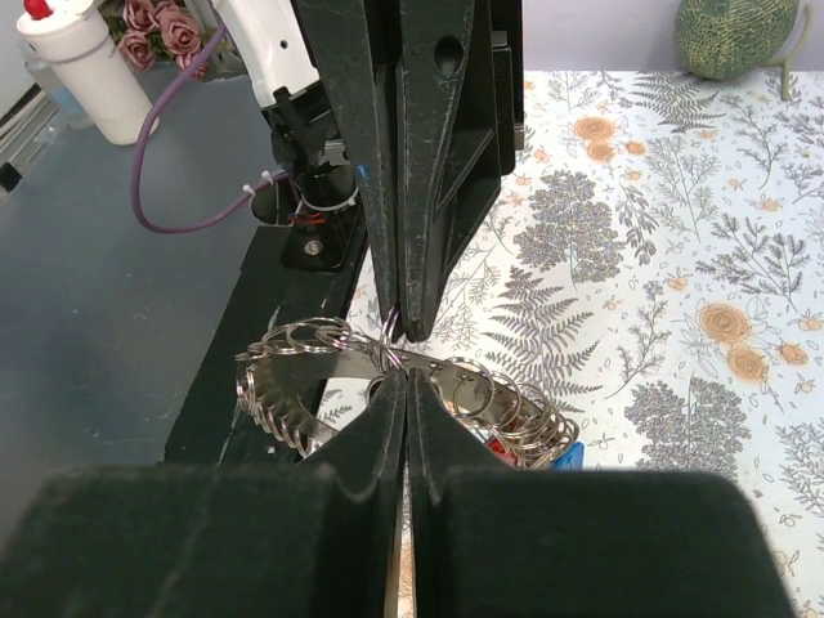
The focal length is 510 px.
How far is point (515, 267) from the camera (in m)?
0.493
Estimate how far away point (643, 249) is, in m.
0.488
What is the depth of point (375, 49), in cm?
14.0
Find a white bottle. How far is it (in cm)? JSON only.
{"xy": [67, 31], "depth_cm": 55.9}
